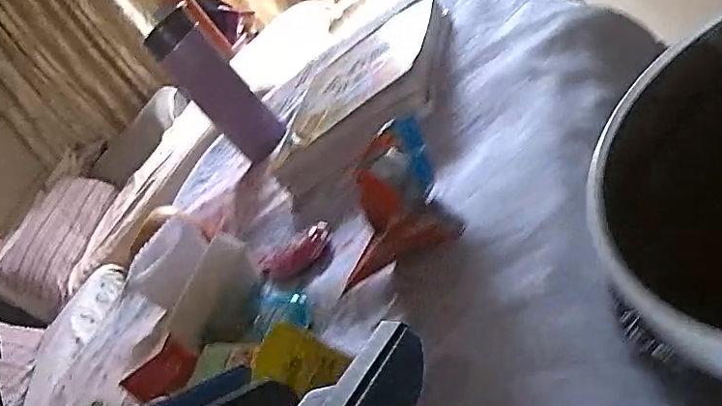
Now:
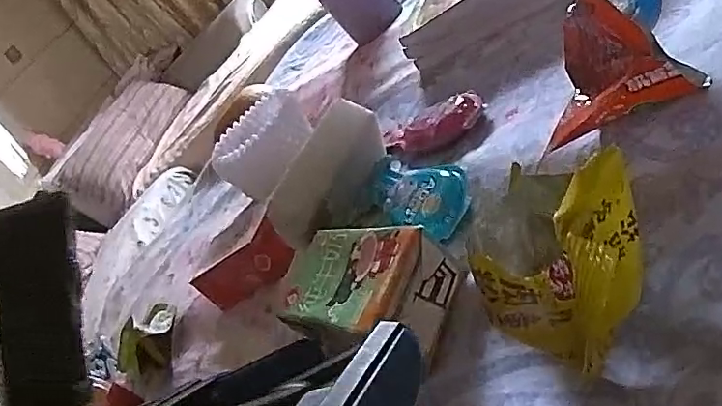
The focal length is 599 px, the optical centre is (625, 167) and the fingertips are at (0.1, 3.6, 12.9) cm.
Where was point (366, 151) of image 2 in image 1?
[243, 278]
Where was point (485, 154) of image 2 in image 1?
[326, 280]
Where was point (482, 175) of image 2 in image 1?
[321, 300]
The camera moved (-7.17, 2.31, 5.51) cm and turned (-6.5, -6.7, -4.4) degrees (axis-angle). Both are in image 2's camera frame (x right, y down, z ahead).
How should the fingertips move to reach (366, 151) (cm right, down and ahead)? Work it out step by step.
Match in image 1: (243, 278)
Lens distortion: too large to triangulate
Depth ≈ 30.2 cm
Right of the camera ≈ -14.0 cm
Down from the camera ≈ -0.9 cm
From the fingertips = (right, down, depth) − fingertips = (-14.0, -0.9, 30.2) − (0.1, 3.6, 12.9) = (-14.1, -4.5, 17.3) cm
Would the fingertips close on that exact spot? no
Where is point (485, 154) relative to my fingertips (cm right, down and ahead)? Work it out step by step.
Match in image 1: (326, 280)
Lens distortion: too large to triangulate
Depth ≈ 26.9 cm
Right of the camera = (x − centre x) × depth ÷ focal length = (485 − 625) × 26.9 ÷ 599 = -6.3 cm
Down from the camera = (y − centre y) × depth ÷ focal length = (154 − 167) × 26.9 ÷ 599 = -0.6 cm
From the fingertips = (right, down, depth) − fingertips = (-6.3, -0.6, 26.9) − (0.1, 3.6, 12.9) = (-6.4, -4.2, 14.0) cm
Would the fingertips close on that exact spot? no
